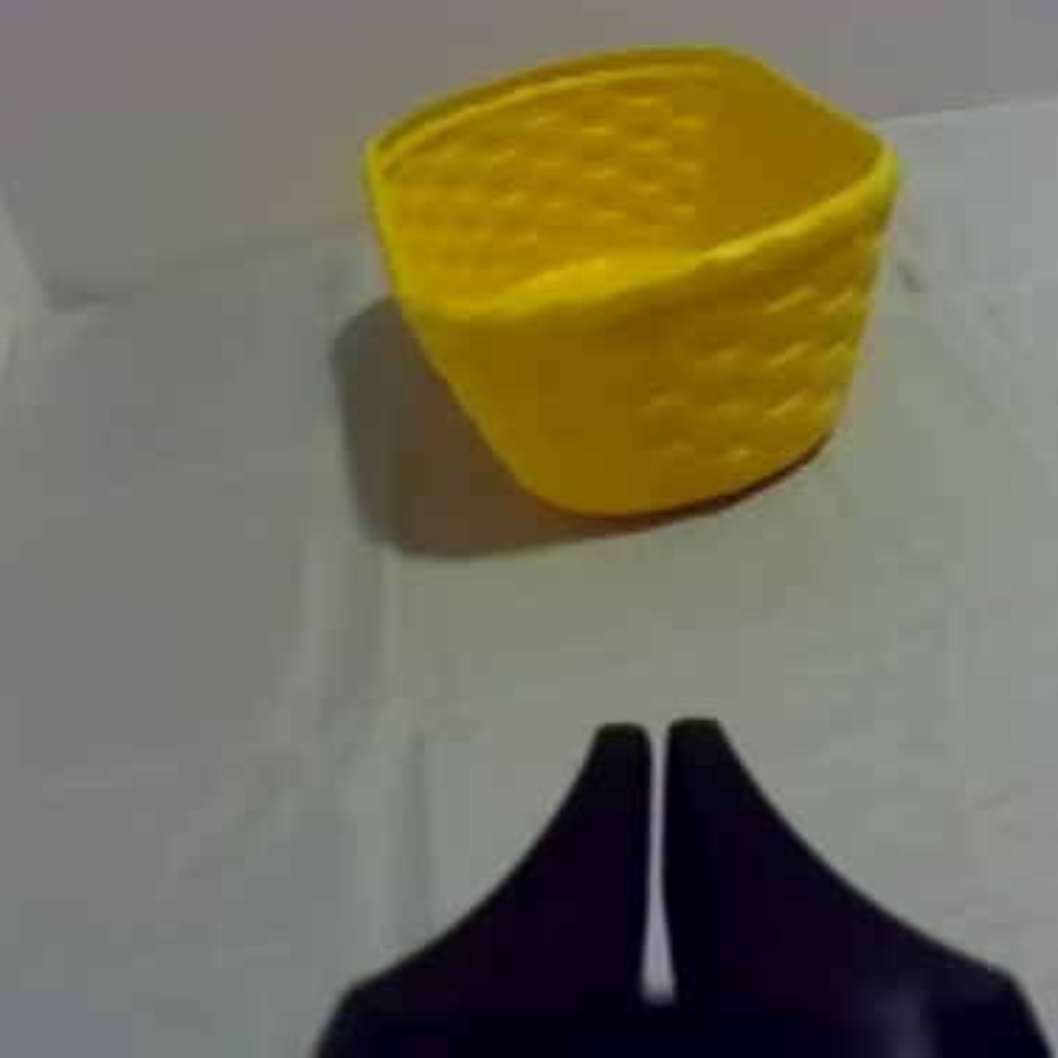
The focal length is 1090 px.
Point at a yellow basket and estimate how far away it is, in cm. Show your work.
Position in the image: (642, 339)
Edges: (412, 334), (886, 224)
Apparent span = √((886 - 412)² + (334 - 224)²) = 487 px
Actual span ≈ 17.2 cm
Distance from the camera = focal length · actual span / apparent span = 1090 · 17.2 / 487 = 38.5 cm
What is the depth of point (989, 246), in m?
0.53
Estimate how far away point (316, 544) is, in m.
0.45
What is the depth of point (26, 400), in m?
0.59
